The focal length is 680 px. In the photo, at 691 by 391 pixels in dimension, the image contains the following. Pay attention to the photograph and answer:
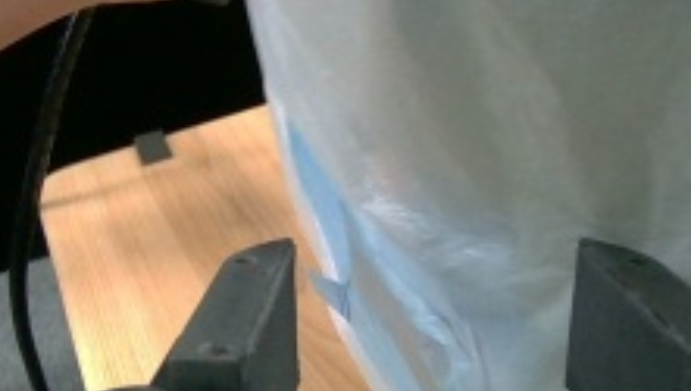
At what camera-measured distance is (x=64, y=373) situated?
1.214 metres

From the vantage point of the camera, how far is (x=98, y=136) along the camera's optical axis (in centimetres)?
104.9

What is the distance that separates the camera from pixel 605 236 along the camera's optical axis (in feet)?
0.324

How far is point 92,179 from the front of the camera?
0.440m

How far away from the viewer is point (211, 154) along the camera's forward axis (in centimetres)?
44.9

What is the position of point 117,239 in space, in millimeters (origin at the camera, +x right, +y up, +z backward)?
(-123, -24, -373)

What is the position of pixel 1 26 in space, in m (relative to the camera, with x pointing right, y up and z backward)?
(-0.144, 0.070, -0.299)

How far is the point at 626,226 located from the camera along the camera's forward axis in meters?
0.096

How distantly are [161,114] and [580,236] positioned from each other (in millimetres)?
1034

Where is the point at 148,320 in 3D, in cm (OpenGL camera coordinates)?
(-8.9, -5.7, -30.7)

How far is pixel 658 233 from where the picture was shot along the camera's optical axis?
9.3 cm

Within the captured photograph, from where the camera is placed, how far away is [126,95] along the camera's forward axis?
1.042 metres

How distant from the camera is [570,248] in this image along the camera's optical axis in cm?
10.4

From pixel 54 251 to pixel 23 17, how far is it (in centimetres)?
12.8

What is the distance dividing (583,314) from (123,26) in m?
1.001
